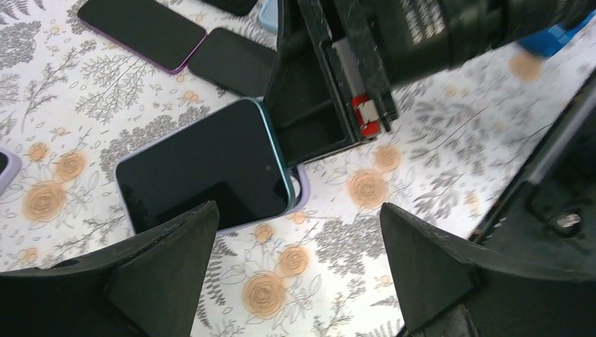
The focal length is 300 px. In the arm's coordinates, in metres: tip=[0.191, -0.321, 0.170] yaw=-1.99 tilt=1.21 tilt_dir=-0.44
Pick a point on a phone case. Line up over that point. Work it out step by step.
Phone case: pixel (9, 173)
Spot straight below the gripper: (287, 243)
Error right in the image: about -0.275 m
Error up in the image: about 0.064 m
Image right, in the arm's axes = (cos(yaw), sin(yaw)) = (cos(-1.99), sin(-1.99)) = (-0.407, -0.913)
Image up, in the arm's axes = (-sin(yaw), cos(yaw)) = (0.913, -0.407)
Move = error right * image right + error up * image up = -0.275 * (-0.407, -0.913) + 0.064 * (0.913, -0.407) = (0.170, 0.225) m
New position = tip + move = (0.191, -0.321) + (0.170, 0.225) = (0.361, -0.096) m
Distance to move = sqrt(0.170^2 + 0.225^2) = 0.282 m
Lined up to begin with (within 0.02 m)? 0.282 >= 0.02, so no
